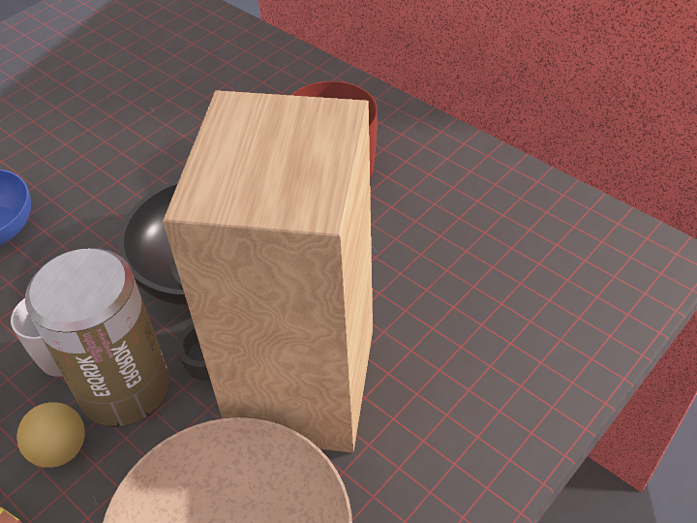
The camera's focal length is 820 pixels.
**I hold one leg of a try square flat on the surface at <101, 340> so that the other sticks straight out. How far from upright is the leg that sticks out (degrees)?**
90°

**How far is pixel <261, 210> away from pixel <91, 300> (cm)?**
15.4 centimetres

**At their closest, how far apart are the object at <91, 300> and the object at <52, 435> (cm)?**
0.6 centimetres

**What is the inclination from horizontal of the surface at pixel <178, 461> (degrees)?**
62°

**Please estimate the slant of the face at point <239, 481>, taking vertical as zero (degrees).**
60°

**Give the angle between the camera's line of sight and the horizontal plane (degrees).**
50°

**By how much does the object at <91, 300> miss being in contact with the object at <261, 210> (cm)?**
5.1 centimetres

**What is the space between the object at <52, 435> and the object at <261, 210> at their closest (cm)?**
9.4 centimetres

